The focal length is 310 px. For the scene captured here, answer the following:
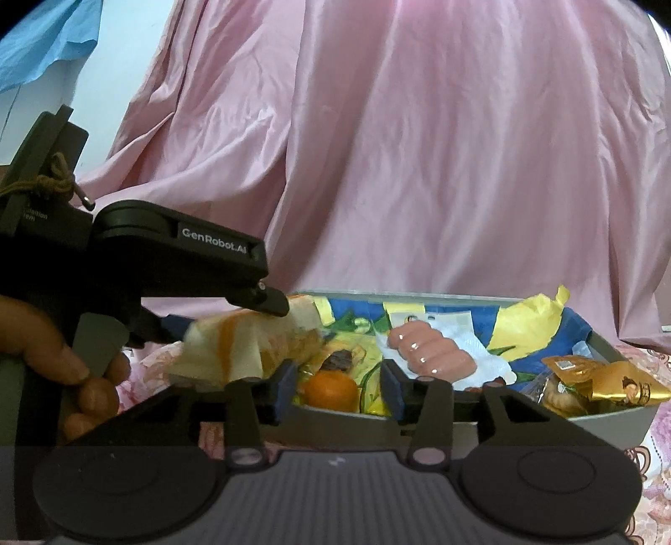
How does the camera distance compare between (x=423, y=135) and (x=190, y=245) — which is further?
(x=423, y=135)

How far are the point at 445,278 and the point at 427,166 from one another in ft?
0.54

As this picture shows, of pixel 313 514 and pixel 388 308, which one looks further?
pixel 388 308

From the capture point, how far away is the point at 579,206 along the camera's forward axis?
14.82 inches

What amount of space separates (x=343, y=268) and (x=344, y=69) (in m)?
0.30

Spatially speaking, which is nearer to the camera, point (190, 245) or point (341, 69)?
point (190, 245)

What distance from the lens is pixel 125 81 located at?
0.62m

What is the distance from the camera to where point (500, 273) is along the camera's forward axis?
40.4 centimetres

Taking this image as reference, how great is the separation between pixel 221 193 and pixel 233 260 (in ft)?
0.74

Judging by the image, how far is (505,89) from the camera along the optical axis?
316 mm

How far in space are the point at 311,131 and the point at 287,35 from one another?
0.849ft

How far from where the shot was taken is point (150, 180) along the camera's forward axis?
0.42 m

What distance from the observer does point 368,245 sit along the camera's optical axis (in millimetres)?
453

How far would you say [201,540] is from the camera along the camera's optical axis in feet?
0.10

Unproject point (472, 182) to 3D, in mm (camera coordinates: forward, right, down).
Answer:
(373, 181, -145)

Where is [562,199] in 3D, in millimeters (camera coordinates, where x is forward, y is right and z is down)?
(369, 343, -140)

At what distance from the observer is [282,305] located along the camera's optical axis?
0.638 feet

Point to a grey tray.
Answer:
(608, 424)
